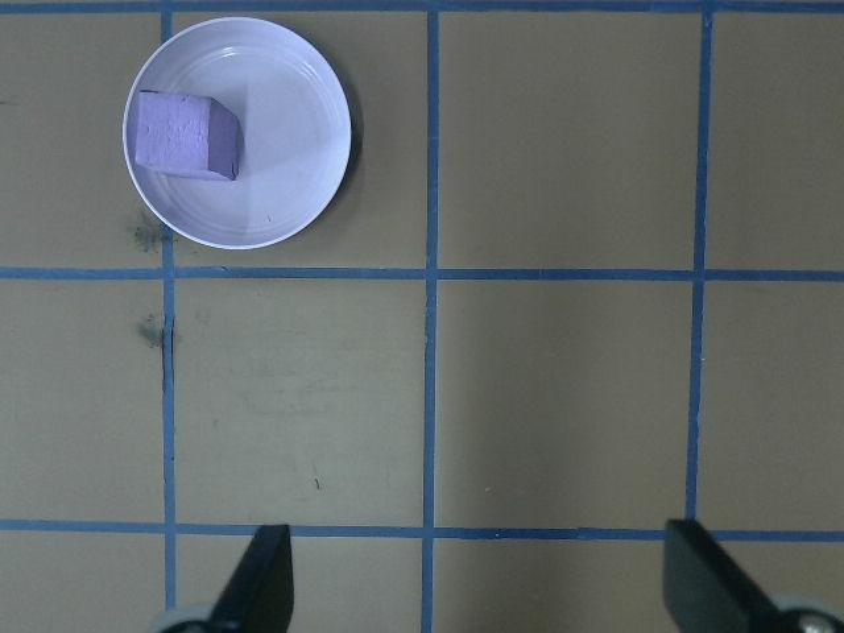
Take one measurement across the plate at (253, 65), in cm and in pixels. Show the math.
Real span ≈ 19.7 cm
Edges: (123, 133), (350, 133)
Span in pixels = 350 − 123 = 227 px
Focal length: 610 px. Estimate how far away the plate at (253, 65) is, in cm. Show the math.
Depth = focal length × real span / span in pixels = 610 × 19.7 / 227 = 52.9 cm
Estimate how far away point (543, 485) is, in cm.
55.7
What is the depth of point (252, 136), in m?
0.547
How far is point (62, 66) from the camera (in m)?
0.551
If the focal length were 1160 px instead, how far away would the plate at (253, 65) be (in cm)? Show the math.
Depth = focal length × real span / span in pixels = 1160 × 19.7 / 227 = 100.7 cm
